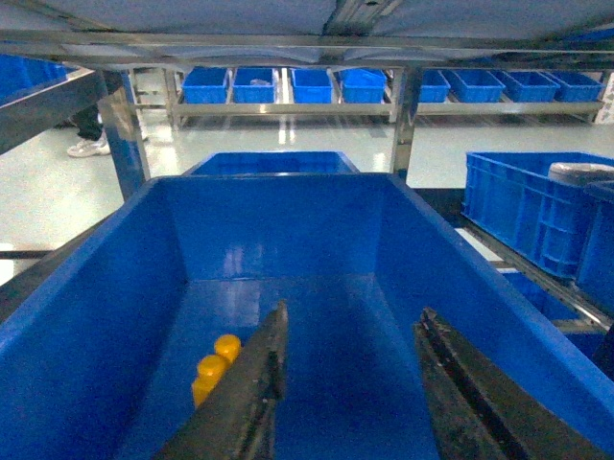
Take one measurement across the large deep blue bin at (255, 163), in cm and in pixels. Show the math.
Actual span ≈ 34.4 cm
Endpoints: (197, 164), (351, 162)
Apparent span = sqrt((351 - 197)^2 + (164 - 162)^2) = 154 px
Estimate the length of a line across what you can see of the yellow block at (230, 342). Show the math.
Actual span ≈ 2.5 cm
Endpoints: (221, 356), (235, 335)
Apparent span = sqrt((235 - 221)^2 + (356 - 335)^2) = 25 px
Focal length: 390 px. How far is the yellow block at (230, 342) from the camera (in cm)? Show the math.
Distance from the camera = focal length * actual span / apparent span = 390 * 2.5 / 25 = 39.0 cm
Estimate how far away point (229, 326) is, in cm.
52.5
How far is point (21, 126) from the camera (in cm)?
59.7
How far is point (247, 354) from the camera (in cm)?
8.1
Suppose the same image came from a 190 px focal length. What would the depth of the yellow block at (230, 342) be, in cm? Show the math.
Distance from the camera = focal length * actual span / apparent span = 190 * 2.5 / 25 = 19.0 cm
